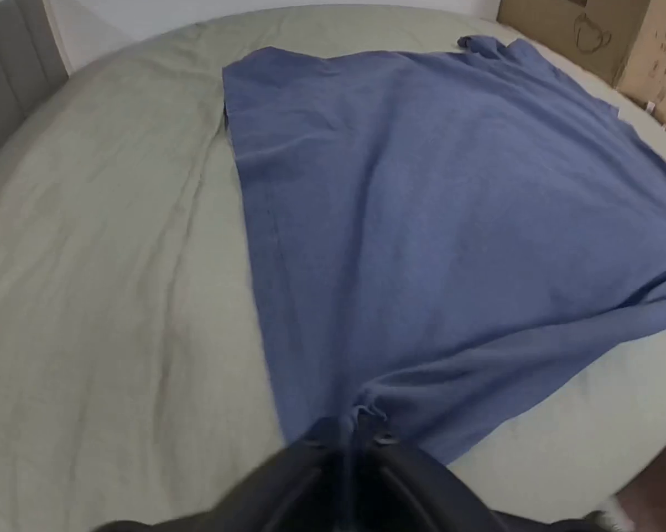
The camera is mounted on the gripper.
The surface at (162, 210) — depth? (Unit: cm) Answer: Approx. 20.2 centimetres
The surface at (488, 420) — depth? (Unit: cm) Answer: Approx. 12.7 centimetres
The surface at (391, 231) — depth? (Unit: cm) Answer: Approx. 18.6 centimetres
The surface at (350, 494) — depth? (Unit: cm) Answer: Approx. 8.3 centimetres
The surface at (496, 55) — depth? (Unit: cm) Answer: Approx. 41.3 centimetres
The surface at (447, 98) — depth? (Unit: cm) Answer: Approx. 29.2 centimetres
